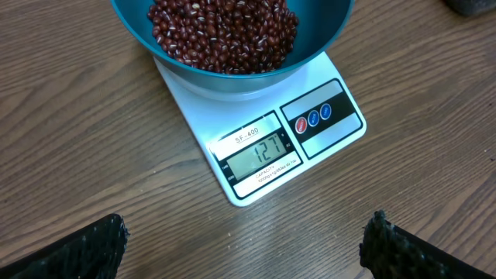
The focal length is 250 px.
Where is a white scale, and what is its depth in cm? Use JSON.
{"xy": [271, 130], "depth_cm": 22.8}
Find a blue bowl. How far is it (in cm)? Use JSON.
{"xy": [322, 15], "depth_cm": 20.4}
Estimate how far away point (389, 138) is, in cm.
26.1
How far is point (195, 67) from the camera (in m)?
0.199
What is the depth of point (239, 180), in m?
0.218
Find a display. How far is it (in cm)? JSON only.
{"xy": [267, 149], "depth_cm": 22.5}
